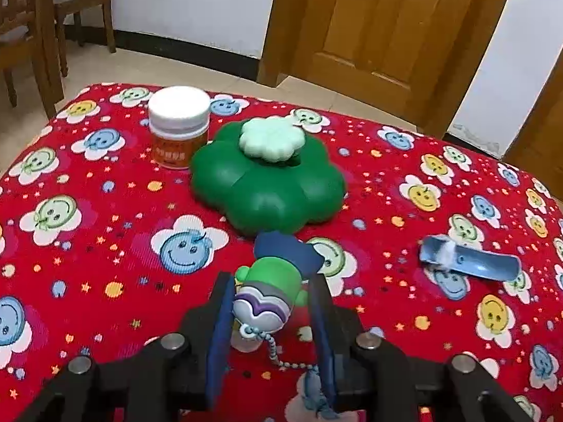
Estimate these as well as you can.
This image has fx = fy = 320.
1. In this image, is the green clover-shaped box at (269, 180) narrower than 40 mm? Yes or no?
no
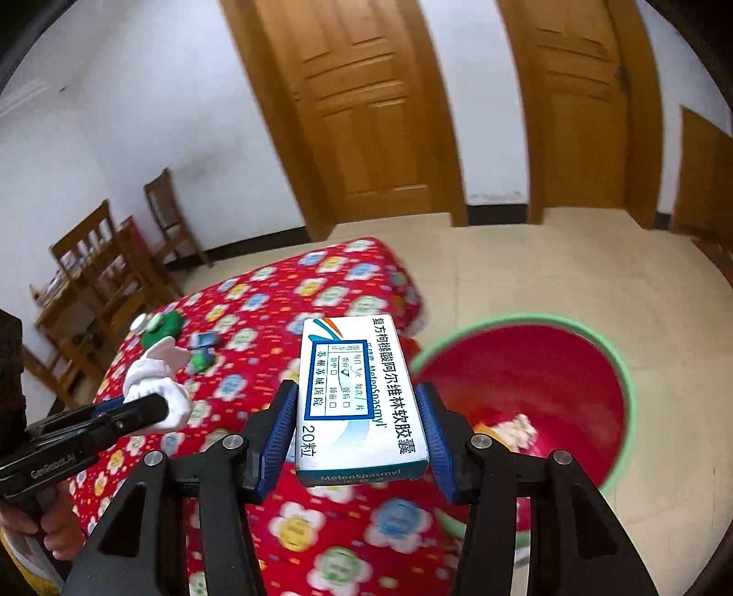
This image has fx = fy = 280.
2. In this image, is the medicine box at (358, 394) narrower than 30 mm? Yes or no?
no
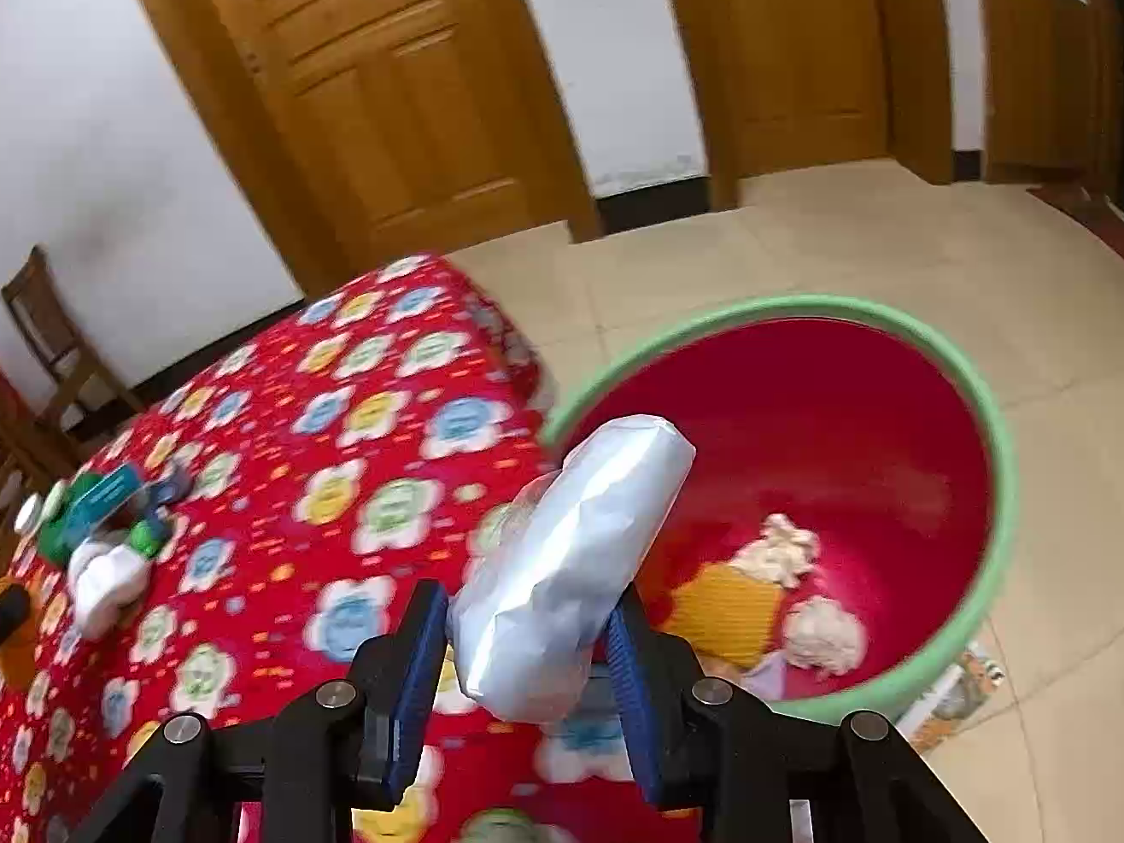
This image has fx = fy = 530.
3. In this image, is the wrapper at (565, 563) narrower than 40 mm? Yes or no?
yes
